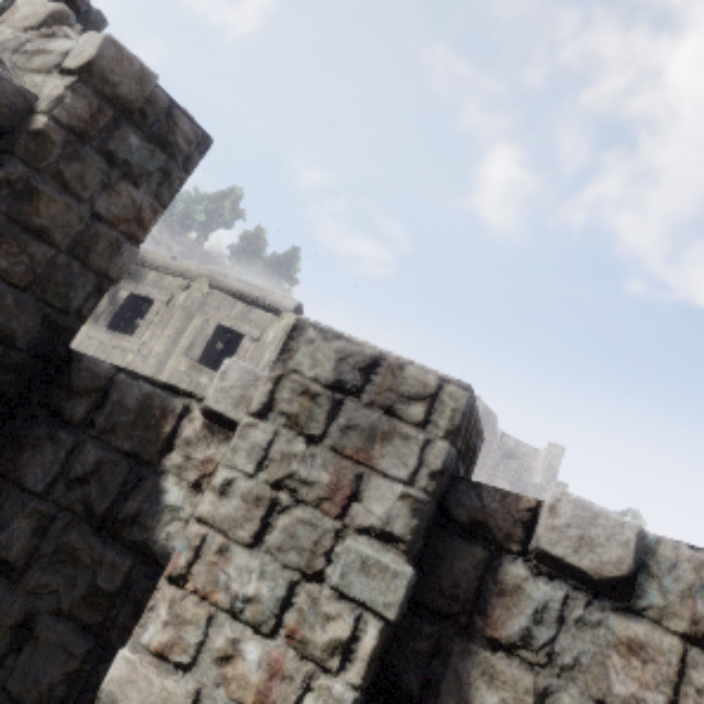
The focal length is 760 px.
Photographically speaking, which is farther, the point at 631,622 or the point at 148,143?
the point at 148,143

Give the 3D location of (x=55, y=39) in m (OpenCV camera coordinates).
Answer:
(-2.26, -2.44, 5.78)

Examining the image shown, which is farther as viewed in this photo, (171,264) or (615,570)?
(171,264)

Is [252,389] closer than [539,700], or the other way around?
[539,700]

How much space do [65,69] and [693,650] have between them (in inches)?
216

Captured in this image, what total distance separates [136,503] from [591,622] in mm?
2925

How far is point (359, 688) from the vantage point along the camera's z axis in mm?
4380

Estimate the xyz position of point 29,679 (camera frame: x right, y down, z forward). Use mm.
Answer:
(-1833, 1820, 5213)

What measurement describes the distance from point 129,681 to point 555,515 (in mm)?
2485

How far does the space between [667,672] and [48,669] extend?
357 cm

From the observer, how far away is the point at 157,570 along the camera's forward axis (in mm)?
5238

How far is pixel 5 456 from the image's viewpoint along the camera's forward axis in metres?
5.77

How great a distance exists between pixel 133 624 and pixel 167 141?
11.2ft

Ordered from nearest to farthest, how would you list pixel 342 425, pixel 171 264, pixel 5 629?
1. pixel 342 425
2. pixel 5 629
3. pixel 171 264

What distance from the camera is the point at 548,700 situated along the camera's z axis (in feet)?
14.7

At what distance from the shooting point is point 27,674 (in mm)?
5227

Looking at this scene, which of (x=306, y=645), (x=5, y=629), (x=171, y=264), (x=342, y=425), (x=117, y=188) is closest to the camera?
(x=306, y=645)

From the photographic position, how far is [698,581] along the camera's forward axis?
176 inches

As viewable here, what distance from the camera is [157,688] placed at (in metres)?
4.60

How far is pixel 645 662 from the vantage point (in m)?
4.42

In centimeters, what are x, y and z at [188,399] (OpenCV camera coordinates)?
(-109, 26, 559)

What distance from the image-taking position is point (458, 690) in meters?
4.61

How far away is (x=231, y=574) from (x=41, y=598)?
4.62 feet
